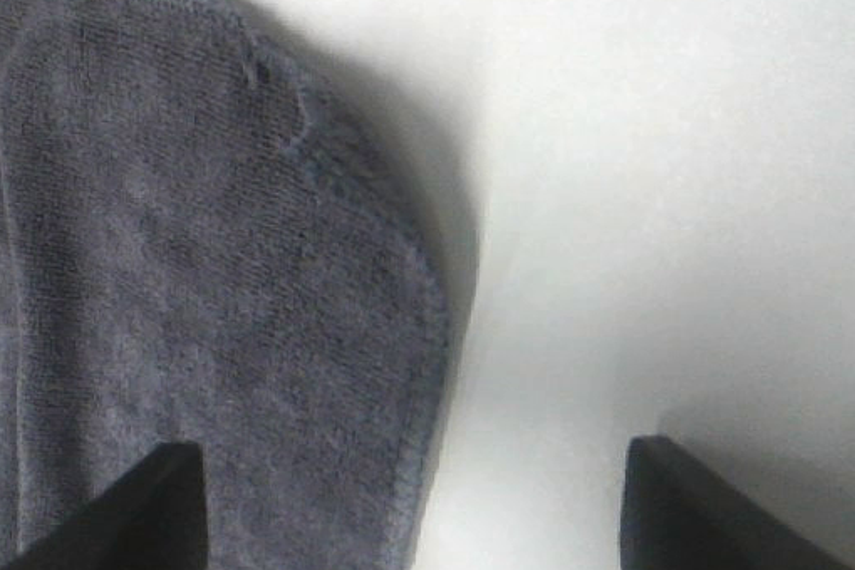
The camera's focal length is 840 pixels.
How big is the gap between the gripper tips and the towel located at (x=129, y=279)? roughly 4in
